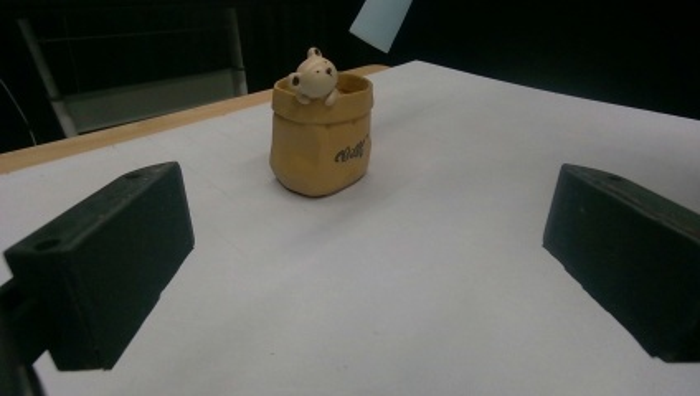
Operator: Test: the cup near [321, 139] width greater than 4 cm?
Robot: Yes.
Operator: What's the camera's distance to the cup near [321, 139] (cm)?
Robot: 25.3
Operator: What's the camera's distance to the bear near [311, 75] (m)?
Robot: 0.224
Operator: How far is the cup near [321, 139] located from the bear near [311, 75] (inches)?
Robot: 1.8
